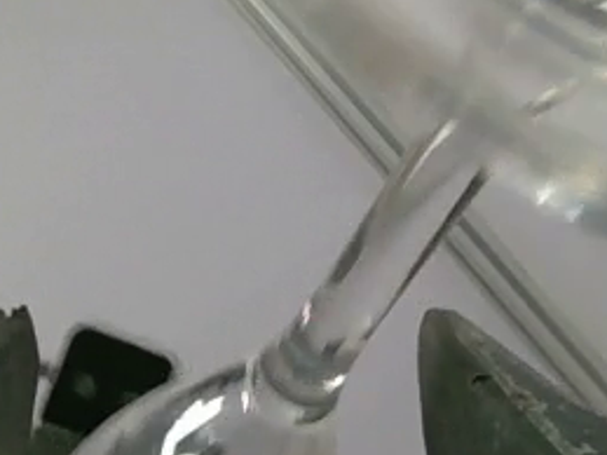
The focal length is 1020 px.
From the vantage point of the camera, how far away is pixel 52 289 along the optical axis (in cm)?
76.6

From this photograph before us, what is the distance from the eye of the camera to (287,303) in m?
0.814

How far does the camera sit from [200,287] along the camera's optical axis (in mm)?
799

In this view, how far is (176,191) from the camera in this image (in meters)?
0.823

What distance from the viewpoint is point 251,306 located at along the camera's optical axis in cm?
80.5

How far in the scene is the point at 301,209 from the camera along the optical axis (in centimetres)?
84.6

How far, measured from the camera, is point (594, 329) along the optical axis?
852 millimetres

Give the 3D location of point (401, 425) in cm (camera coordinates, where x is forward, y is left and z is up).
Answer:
(82.0, -7.7, -15.7)

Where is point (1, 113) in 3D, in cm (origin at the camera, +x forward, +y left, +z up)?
(80.8, 24.6, 9.2)

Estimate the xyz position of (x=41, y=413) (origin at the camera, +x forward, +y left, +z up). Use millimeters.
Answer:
(349, 91, -64)

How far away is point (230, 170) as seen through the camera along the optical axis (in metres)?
0.842

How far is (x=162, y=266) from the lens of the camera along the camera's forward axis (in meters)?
0.797
